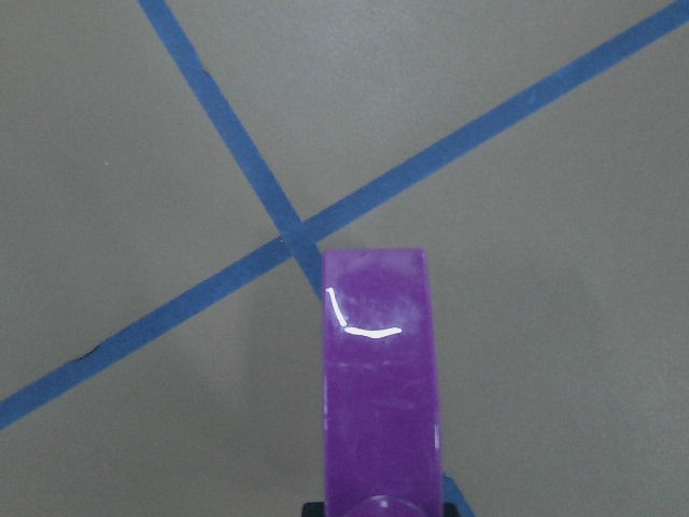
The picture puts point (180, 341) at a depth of 0.197 m.
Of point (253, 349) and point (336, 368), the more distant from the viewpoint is point (253, 349).
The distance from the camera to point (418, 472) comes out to 0.139 m.
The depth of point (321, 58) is 0.205 m.
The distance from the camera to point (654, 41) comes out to 0.198 m.
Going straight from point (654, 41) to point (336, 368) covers 0.181 m.
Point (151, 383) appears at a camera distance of 0.196 m.
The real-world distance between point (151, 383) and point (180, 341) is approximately 0.020 m.
